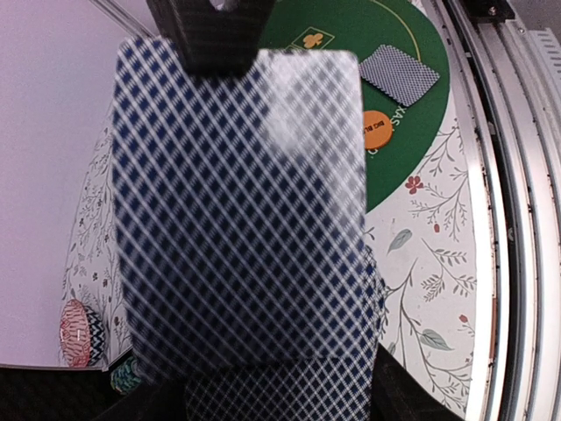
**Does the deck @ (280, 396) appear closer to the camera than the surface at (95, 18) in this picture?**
yes

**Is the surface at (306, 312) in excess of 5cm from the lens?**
yes

